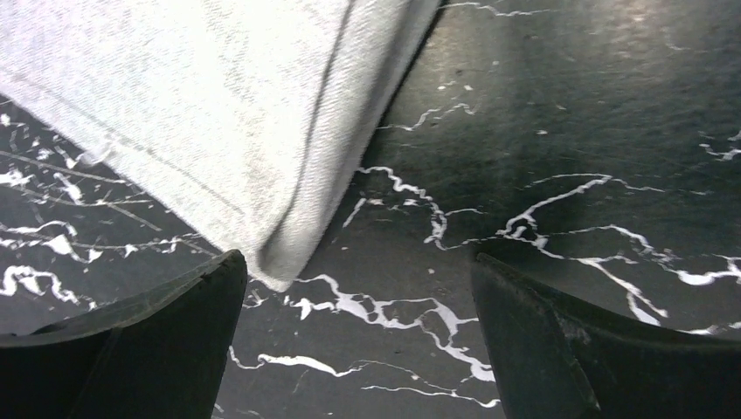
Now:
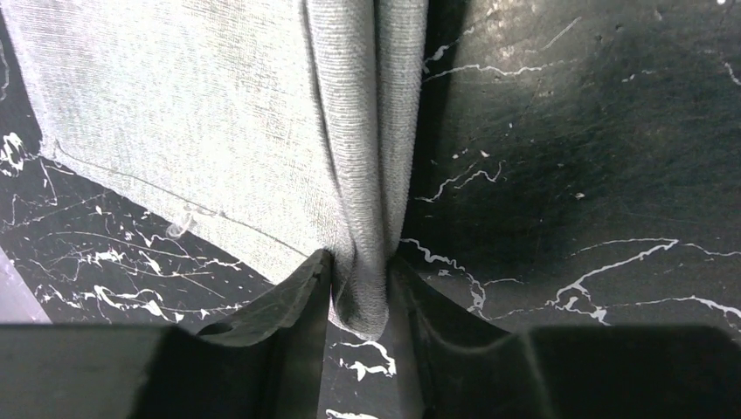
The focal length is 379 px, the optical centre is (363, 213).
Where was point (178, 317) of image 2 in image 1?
[93, 255]
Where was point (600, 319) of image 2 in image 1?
[540, 247]
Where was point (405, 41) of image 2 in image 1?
out of view
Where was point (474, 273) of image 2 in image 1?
[439, 203]
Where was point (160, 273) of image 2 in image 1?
[79, 201]
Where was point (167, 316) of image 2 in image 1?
[78, 254]
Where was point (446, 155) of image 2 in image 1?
[434, 86]
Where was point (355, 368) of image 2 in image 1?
[300, 306]
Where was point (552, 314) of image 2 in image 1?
[501, 243]
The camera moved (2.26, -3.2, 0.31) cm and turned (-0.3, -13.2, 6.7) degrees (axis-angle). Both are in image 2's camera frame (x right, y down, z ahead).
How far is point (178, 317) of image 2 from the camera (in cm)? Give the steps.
In image 1: (93, 255)
Lens distortion: small
With the camera's turn undone = (93, 255) rotated by (0.3, 13.2, -6.7) degrees = (213, 271)
Disparity in y = 271 - 317 = -46 px
Pixels from centre = 271 - 213 = 58 px
Depth = (focal length * move down - pixels from centre * move ahead) / disparity = (379 * (-3.2) - 58 * 0.31) / (-46) = (-1212.8 - 17.98) / (-46) = -1230.78 / (-46) = 26.8 cm
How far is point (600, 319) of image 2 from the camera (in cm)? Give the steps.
In image 1: (540, 247)
Lens distortion: small
With the camera's turn undone = (540, 247) rotated by (0.3, 13.2, -6.7) degrees = (665, 220)
Disparity in y = 220 - 319 = -99 px
Pixels from centre = 220 - 213 = 7 px
Depth = (focal length * move down - pixels from centre * move ahead) / disparity = (379 * (-3.2) - 7 * 0.31) / (-99) = (-1212.8 - 2.17) / (-99) = -1214.97 / (-99) = 12.3 cm
